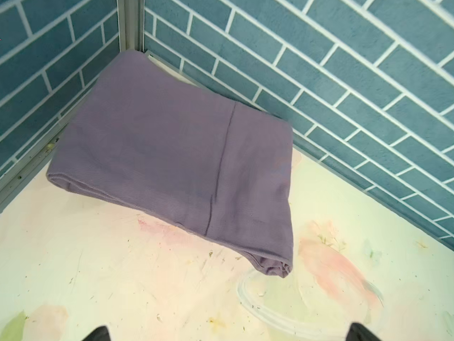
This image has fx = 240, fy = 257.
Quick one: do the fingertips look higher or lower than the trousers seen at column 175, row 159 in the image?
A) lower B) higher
A) lower
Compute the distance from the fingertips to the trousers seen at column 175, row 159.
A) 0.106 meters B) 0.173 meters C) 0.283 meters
C) 0.283 meters
